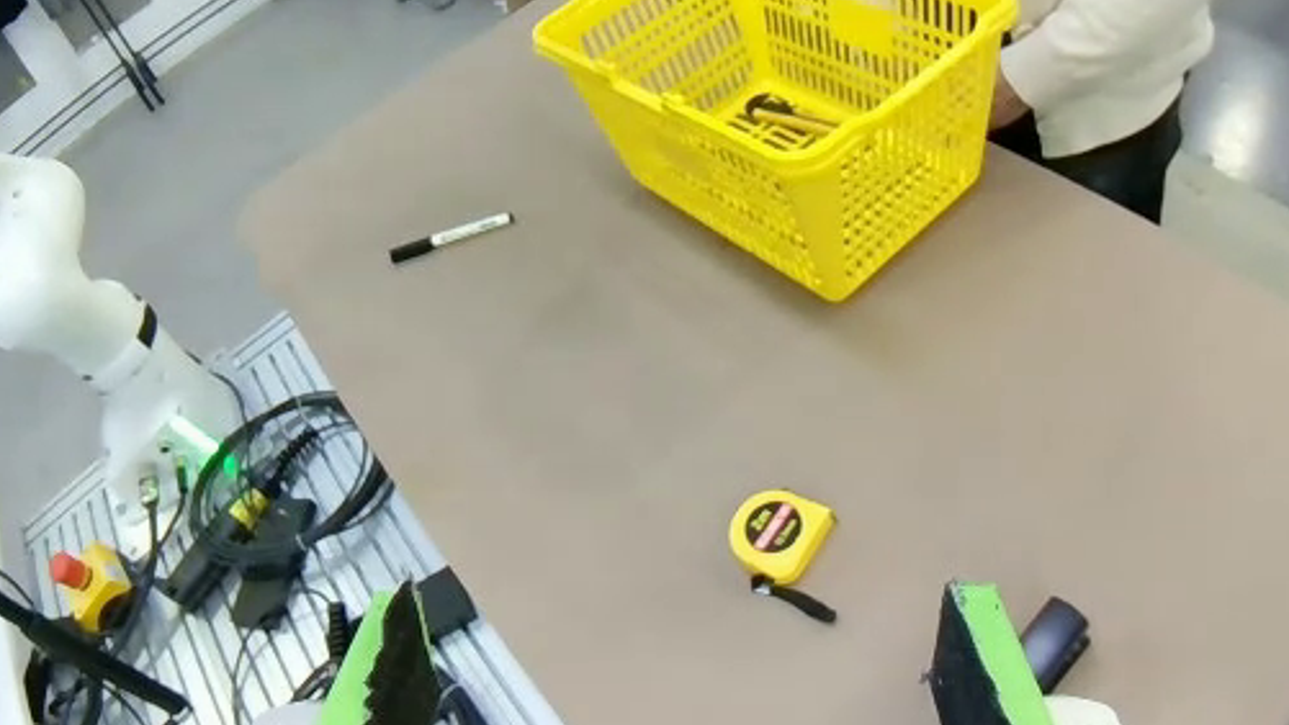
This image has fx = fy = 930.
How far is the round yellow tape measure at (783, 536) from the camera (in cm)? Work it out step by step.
Real size: about 7.3 cm
Endpoints: (783, 492), (783, 600)
Size in the image = 600 - 492 = 108 px
Depth = focal length * real size / size in the image = 930 * 7.3 / 108 = 62.9 cm
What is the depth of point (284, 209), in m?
1.080
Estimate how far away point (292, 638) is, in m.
0.844
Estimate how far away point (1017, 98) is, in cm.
76.9
